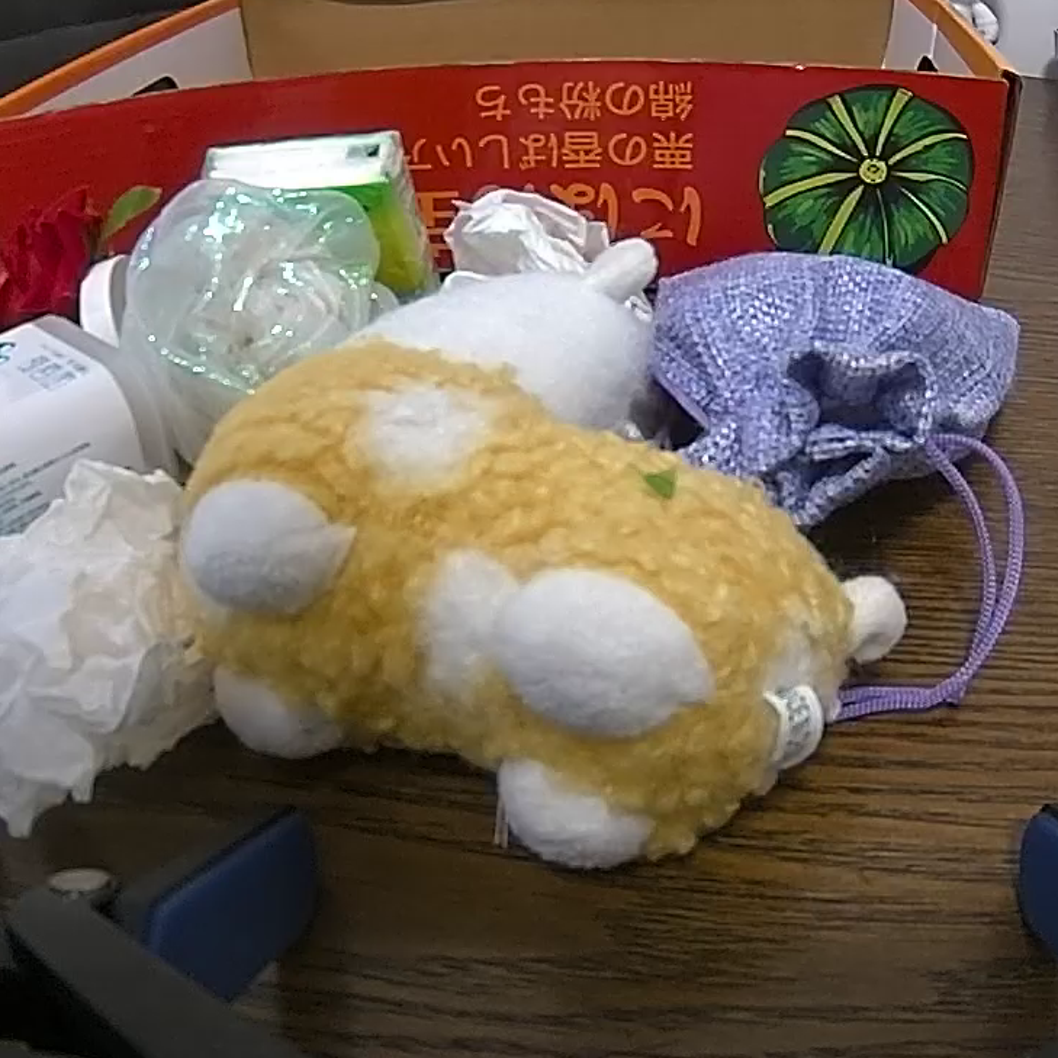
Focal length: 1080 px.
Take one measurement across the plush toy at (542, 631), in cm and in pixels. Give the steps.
True span: about 8.6 cm
Opposite edges: (337, 348), (695, 840)
Span in the image = sqrt((695 - 337)^2 + (840 - 348)^2) = 608 px
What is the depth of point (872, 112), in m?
0.266
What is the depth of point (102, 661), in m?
0.144
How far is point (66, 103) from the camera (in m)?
0.327
